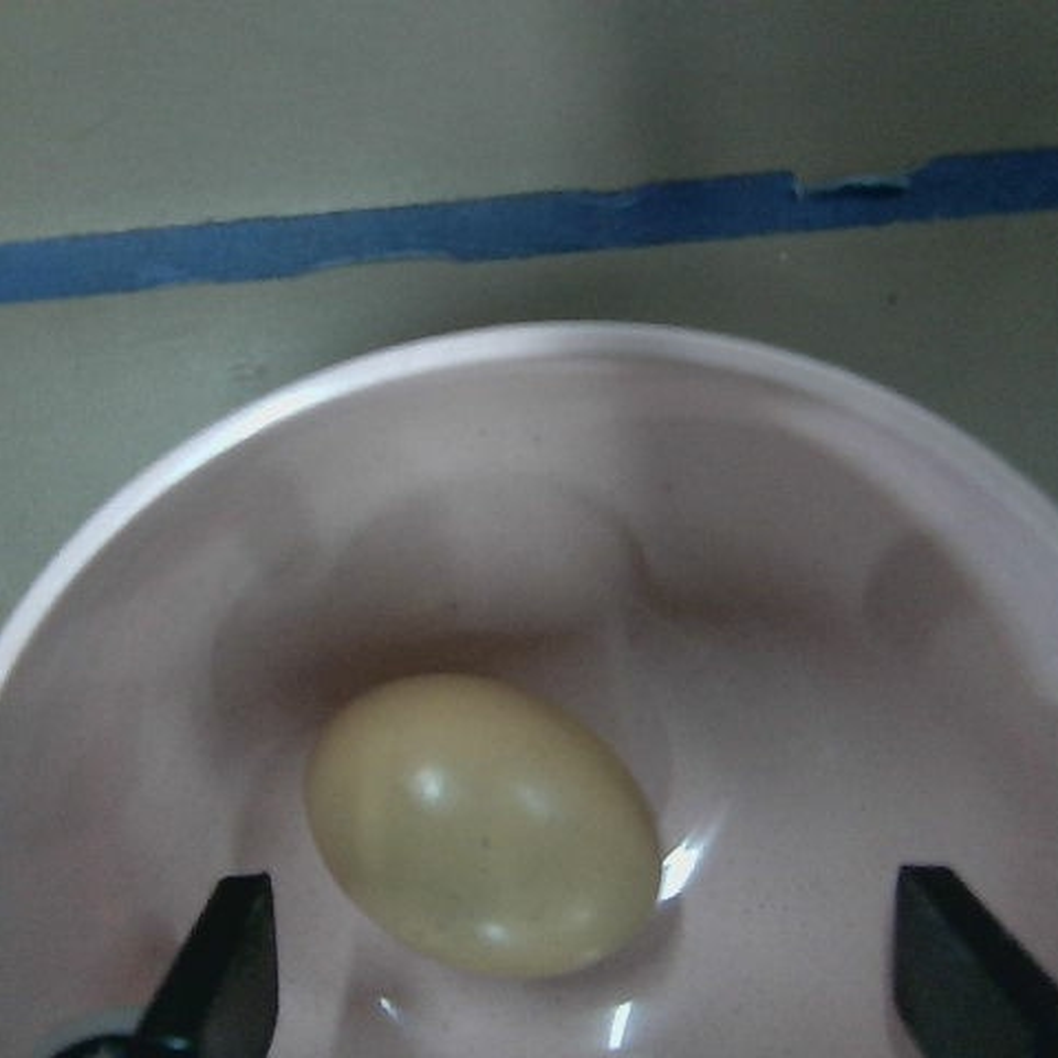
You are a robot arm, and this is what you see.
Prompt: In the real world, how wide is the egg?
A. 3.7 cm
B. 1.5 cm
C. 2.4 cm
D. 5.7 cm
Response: D. 5.7 cm

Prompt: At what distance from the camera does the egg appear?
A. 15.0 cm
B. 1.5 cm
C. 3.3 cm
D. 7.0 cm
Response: A. 15.0 cm

